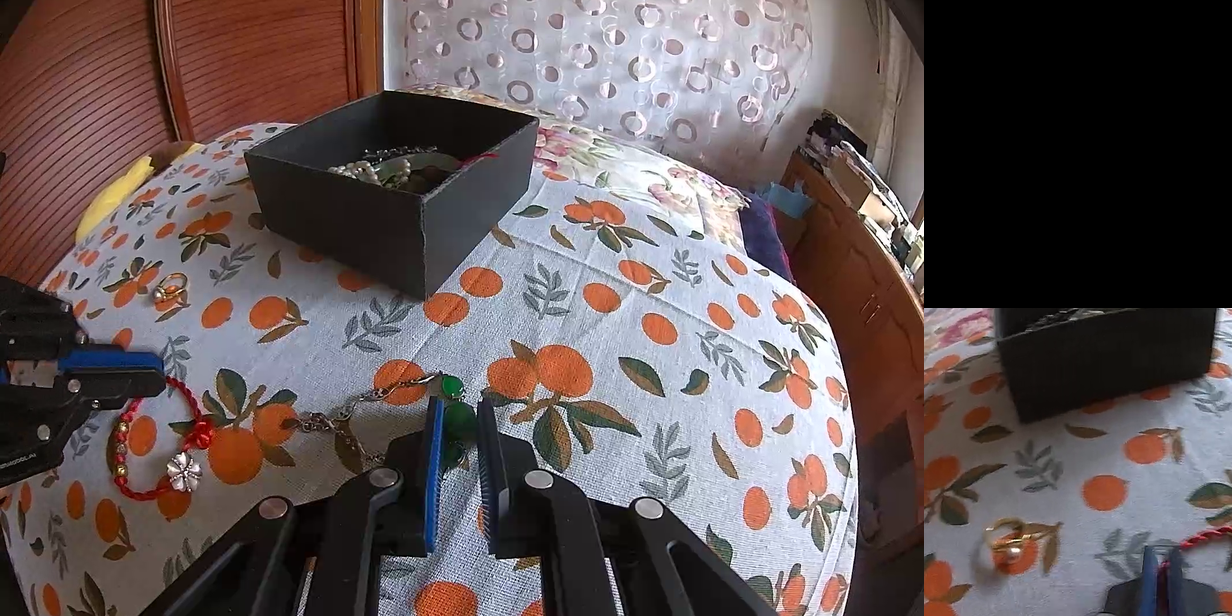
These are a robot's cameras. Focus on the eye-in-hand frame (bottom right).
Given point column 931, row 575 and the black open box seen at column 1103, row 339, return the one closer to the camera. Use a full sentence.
Of the black open box seen at column 1103, row 339 and point column 931, row 575, the one nearer the lens is point column 931, row 575.

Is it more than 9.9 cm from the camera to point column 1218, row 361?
yes

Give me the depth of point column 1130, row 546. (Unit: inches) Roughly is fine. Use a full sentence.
Seen from the camera, point column 1130, row 546 lies at a depth of 5 in.

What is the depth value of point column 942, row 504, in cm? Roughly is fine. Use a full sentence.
Seen from the camera, point column 942, row 504 lies at a depth of 17 cm.

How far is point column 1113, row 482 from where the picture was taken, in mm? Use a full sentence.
The depth of point column 1113, row 482 is 156 mm.

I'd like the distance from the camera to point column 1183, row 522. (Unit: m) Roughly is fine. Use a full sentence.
In this image, the depth of point column 1183, row 522 is roughly 0.13 m.

